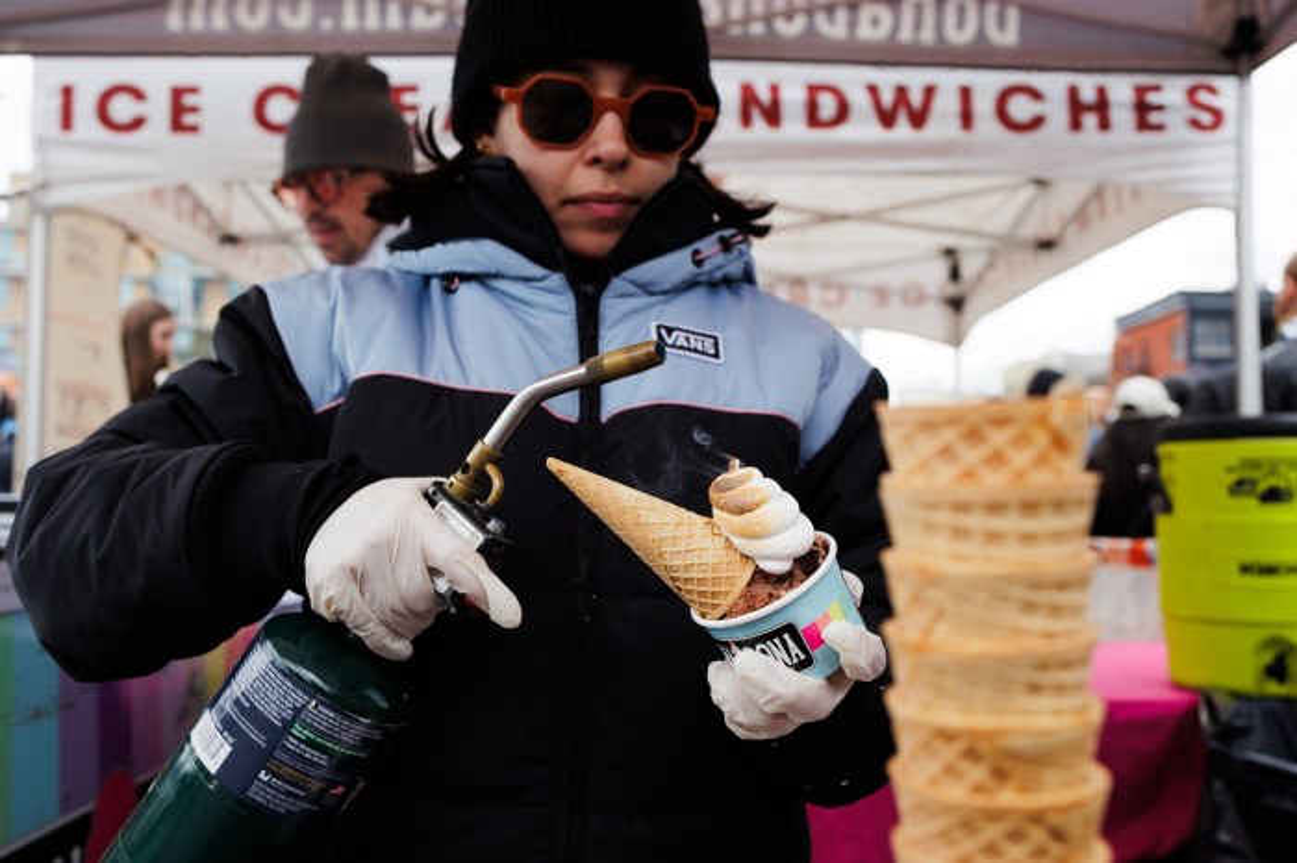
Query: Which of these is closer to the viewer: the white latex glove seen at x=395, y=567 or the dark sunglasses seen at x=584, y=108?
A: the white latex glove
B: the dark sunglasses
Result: A
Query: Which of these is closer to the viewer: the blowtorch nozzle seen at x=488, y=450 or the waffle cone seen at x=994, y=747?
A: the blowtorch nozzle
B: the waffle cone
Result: B
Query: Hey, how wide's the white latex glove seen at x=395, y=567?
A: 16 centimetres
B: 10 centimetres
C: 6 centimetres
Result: B
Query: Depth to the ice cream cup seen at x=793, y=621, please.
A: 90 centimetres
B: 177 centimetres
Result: A
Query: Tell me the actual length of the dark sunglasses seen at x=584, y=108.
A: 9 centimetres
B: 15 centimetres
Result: B
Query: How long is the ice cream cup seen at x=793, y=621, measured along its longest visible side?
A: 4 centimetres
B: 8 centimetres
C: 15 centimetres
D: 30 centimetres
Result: B
